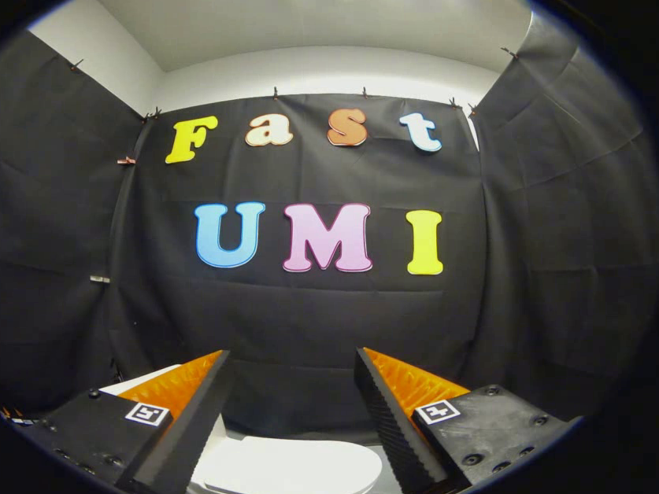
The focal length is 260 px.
<question>What distance is the spot at pixel (476, 372) from the camera at (millimeters)?</question>
<answer>About 871mm.</answer>
<question>How far from the camera would you say the spot at pixel (121, 320) is (millimeters)?</question>
<answer>About 961mm.</answer>
<question>what's the real distance the spot at pixel (476, 372) to the spot at pixel (379, 215)
Use millimeters.</question>
<answer>About 931mm.</answer>
<question>So how far away from us is the spot at pixel (198, 200) in this picture (millimeters)?</question>
<answer>About 1123mm.</answer>
<question>Give me the range from the camera to the spot at pixel (368, 208). Use millimeters.</question>
<answer>About 1111mm.</answer>
